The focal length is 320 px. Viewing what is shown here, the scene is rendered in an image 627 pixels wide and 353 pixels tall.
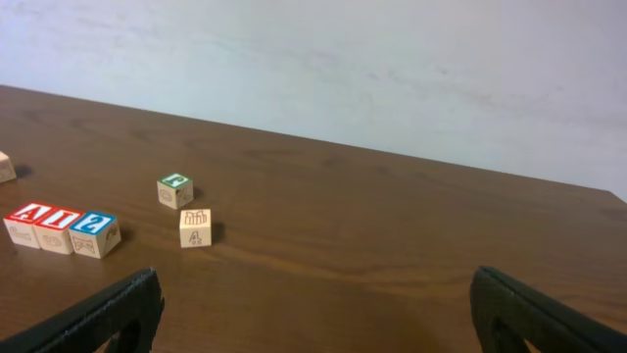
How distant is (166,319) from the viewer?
0.26 m

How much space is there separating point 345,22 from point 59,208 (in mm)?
492

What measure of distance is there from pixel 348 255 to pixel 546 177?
51.9 centimetres

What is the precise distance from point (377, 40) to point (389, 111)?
0.13m

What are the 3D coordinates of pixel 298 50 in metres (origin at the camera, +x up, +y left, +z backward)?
(0.227, 0.022, -0.579)

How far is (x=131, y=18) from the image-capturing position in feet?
1.92

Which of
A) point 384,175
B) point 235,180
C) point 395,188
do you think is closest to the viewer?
point 235,180

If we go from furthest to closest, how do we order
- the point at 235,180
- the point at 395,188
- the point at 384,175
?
the point at 384,175 > the point at 395,188 > the point at 235,180

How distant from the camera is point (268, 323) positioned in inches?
10.68

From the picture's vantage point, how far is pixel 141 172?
43.9cm

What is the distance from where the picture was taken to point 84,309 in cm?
6.8

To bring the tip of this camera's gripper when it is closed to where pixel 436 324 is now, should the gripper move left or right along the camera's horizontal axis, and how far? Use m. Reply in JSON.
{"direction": "right", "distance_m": 0.118}

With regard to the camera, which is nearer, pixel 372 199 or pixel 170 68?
pixel 372 199

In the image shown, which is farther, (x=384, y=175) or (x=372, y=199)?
(x=384, y=175)

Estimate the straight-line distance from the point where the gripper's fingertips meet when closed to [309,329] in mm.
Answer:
202

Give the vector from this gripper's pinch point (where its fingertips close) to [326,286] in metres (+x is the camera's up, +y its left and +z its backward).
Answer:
(-0.075, -0.016, -0.219)

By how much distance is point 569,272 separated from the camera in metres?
0.39

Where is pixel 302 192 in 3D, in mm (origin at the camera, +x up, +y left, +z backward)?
(-25, 12, -453)

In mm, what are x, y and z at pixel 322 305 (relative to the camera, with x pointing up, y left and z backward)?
(-121, -11, -295)

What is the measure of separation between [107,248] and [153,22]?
0.46m

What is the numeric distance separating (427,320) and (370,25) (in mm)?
469

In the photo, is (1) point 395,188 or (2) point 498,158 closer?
(1) point 395,188

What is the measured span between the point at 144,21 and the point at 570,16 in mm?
739

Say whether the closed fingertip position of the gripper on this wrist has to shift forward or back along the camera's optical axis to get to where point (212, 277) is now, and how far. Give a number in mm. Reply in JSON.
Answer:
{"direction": "forward", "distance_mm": 209}

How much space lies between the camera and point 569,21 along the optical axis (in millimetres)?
521

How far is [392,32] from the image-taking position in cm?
55.0

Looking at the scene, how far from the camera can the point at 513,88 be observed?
571mm
